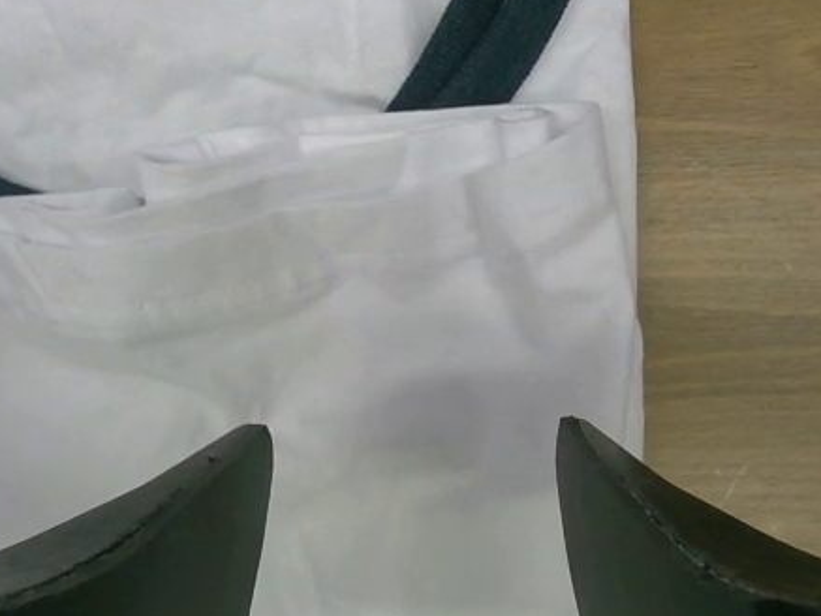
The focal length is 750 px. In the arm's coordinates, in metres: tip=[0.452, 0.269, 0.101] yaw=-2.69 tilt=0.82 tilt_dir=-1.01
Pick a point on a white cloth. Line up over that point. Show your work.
White cloth: at (389, 290)
Spot straight below the gripper: (446, 398)
Error right in the picture ≈ -0.014 m
Error up in the picture ≈ 0.031 m
Picture right, in the arm's axes = (cos(yaw), sin(yaw)) = (cos(-2.69), sin(-2.69)) = (-0.900, -0.436)
Picture up, in the arm's axes = (-sin(yaw), cos(yaw)) = (0.436, -0.900)
Move = error right × picture right + error up × picture up = -0.014 × (-0.900, -0.436) + 0.031 × (0.436, -0.900) = (0.026, -0.022) m
Goal = tip + move = (0.452, 0.269) + (0.026, -0.022) = (0.478, 0.247) m
Length of the move = √(0.026² + (-0.022)²) = 0.034 m
Lined up before the move (within 0.02 m)? 0.034 ≥ 0.02, so no
